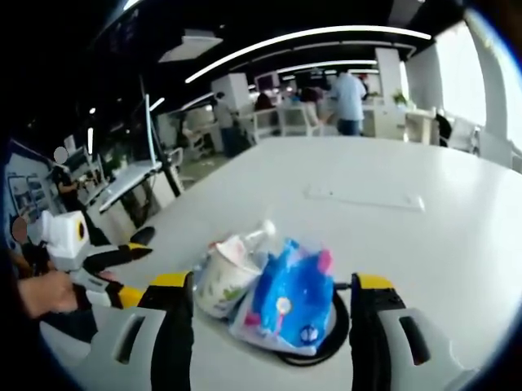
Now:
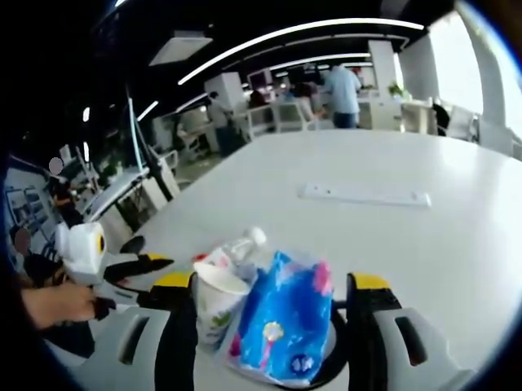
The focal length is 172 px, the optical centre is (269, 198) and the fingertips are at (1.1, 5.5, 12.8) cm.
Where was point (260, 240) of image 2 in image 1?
[271, 231]
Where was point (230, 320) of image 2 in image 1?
[241, 295]
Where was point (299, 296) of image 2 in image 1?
[306, 278]
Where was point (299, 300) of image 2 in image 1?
[306, 281]
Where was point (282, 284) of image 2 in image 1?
[292, 267]
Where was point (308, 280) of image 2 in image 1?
[314, 264]
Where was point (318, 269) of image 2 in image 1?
[323, 255]
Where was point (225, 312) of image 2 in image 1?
[237, 286]
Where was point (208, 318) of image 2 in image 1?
[219, 290]
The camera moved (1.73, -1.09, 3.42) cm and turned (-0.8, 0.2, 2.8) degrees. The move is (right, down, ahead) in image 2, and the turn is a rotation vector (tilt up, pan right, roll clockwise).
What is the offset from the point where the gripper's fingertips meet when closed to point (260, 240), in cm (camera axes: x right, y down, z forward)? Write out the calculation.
In image 1: (271, 231)
Lens distortion: small
With the camera's turn undone = (271, 231) rotated by (0.8, -0.2, -2.8) degrees = (272, 228)
Disparity in x = 272 - 260 = 12 px
Pixels from centre = 272 - 269 = 3 px
Depth = (focal length × move right - pixels from centre × move ahead) / disparity = (172 × 1.73 - 3 × 3.42) / 12 = (297.56 - 10.26) / 12 = 287.3 / 12 = 23.9 cm
Right of the camera = (x - centre x) × depth / focal length = (260 - 269) × 23.9 / 172 = -1.3 cm
Down from the camera = (y - centre y) × depth / focal length = (240 - 198) × 23.9 / 172 = 5.8 cm
Offset = (right, down, depth) - fingertips = (-1.3, 5.8, 23.9) - (1.1, 5.5, 12.8) = (-2.4, 0.3, 11.1) cm
Would closing now pinch that exact spot? no
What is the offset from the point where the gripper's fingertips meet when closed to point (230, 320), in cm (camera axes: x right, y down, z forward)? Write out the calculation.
In image 1: (241, 295)
Lens distortion: too large to triangulate
Estimated depth ≈ 14.5 cm
Right of the camera ≈ -4.1 cm
Down from the camera ≈ 12.9 cm
Offset = (right, down, depth) - fingertips = (-4.1, 12.9, 14.5) - (1.1, 5.5, 12.8) = (-5.2, 7.4, 1.7) cm
Would closing now pinch that exact spot? no
